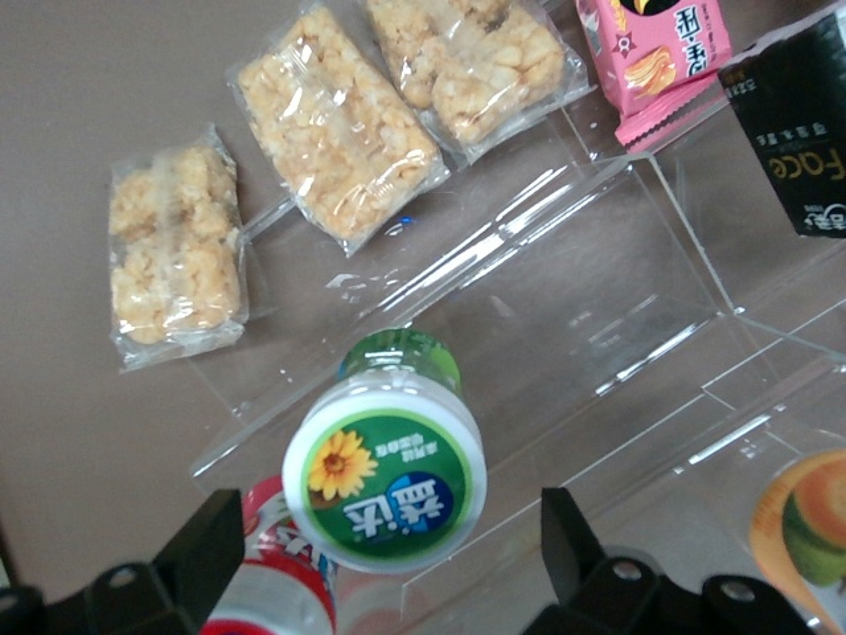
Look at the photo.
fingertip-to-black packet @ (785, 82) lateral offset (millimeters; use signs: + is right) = +123
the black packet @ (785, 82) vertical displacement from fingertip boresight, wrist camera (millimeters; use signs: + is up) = +126
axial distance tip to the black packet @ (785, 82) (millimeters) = 22
